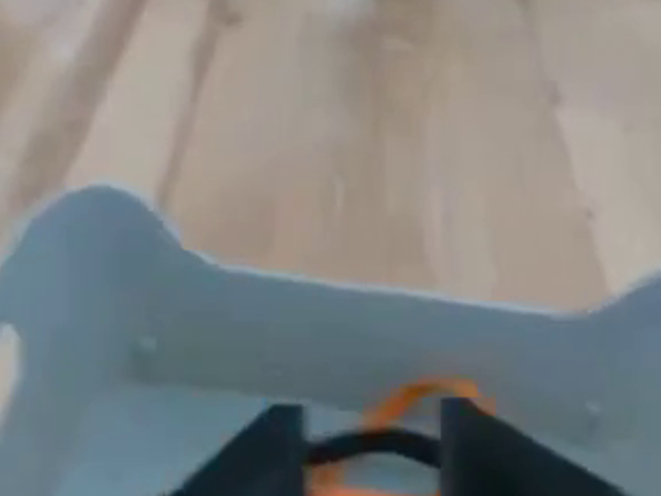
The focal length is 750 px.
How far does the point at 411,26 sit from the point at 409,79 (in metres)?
0.061

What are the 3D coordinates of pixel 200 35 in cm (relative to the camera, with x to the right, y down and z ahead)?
(-7.3, -11.8, 42.1)

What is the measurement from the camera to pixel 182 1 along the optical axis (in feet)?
1.471

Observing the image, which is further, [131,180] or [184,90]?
[184,90]

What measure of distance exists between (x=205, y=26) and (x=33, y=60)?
9.8 centimetres

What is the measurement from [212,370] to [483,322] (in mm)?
86

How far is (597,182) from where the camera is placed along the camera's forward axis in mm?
359

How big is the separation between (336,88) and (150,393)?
0.214m

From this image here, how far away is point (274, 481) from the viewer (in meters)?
0.076

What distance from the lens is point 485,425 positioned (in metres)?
0.092

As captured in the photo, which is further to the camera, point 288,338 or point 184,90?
point 184,90

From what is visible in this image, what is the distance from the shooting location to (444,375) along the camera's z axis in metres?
0.229

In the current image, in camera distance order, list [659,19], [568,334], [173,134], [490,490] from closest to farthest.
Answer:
[490,490] < [568,334] < [173,134] < [659,19]

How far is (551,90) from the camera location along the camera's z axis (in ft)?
1.373

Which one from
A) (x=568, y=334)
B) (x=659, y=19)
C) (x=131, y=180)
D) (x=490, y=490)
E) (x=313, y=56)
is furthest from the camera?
(x=659, y=19)

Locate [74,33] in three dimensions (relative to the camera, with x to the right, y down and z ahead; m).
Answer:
(-0.140, -0.117, 0.408)

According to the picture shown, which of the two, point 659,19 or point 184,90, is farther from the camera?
point 659,19

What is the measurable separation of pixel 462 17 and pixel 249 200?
0.734 ft

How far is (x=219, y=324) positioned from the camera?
0.730ft

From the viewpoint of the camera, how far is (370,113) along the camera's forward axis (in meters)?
0.382

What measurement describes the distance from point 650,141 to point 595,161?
41 millimetres

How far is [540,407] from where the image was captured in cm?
23.3

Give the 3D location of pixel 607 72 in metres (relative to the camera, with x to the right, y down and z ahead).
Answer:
(0.158, -0.100, 0.440)
